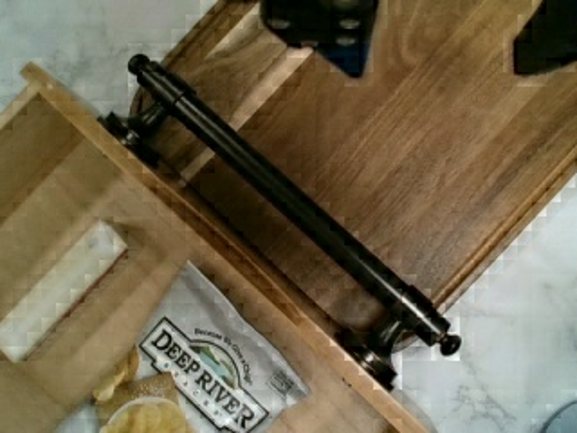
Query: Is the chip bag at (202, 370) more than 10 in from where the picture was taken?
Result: Yes
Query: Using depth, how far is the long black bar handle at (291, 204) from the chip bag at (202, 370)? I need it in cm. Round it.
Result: Approx. 13 cm
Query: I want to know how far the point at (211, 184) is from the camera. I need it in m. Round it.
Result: Approx. 0.46 m
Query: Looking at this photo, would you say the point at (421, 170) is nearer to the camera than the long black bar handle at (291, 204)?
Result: No
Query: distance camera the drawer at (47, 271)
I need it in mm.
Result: Approx. 456 mm
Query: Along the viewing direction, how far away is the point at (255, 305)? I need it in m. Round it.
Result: Approx. 0.43 m
